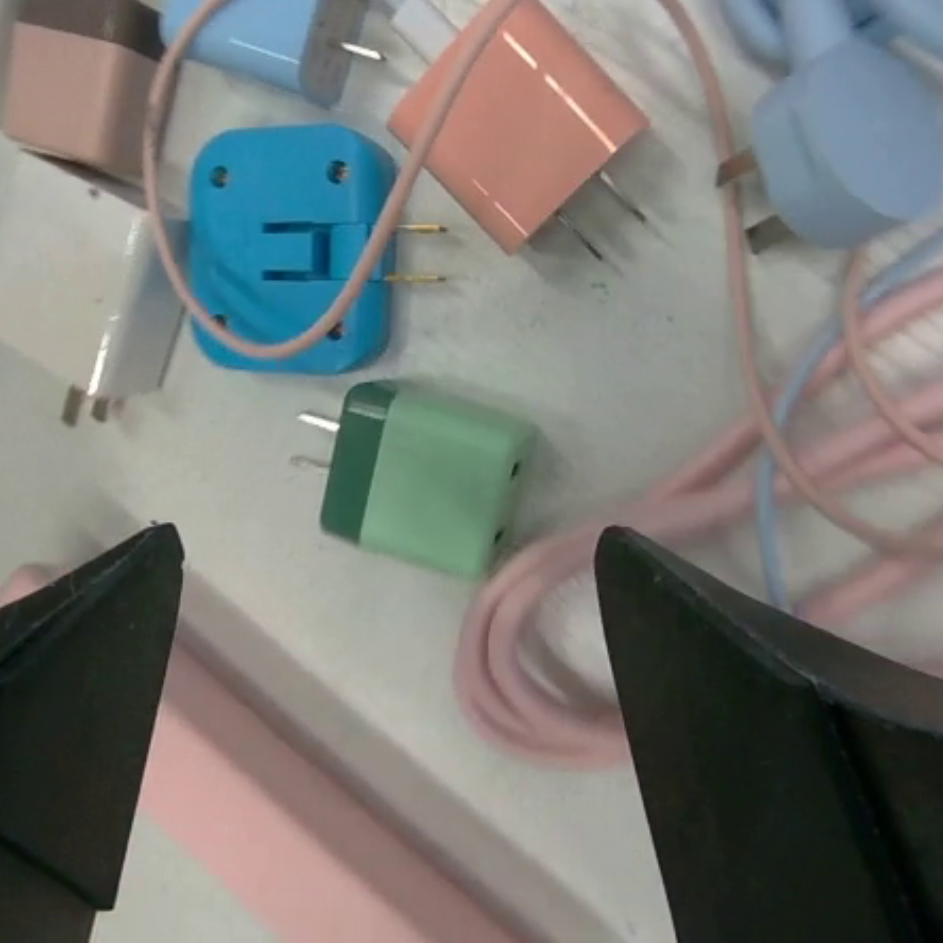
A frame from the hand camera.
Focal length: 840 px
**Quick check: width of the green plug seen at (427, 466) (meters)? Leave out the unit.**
0.046

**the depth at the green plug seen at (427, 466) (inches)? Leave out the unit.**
7.9

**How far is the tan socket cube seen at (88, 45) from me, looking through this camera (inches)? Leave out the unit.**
8.7

